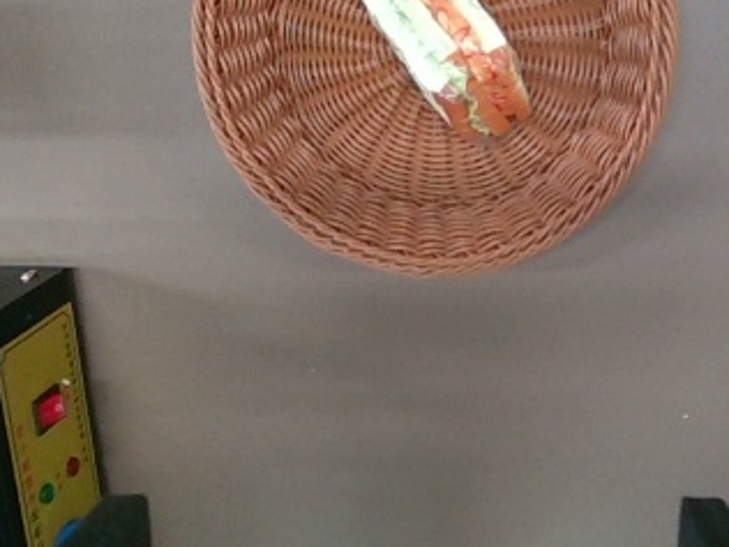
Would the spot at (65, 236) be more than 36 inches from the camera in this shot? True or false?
false
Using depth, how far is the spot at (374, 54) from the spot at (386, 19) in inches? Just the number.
2.4
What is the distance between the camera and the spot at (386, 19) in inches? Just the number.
20.3
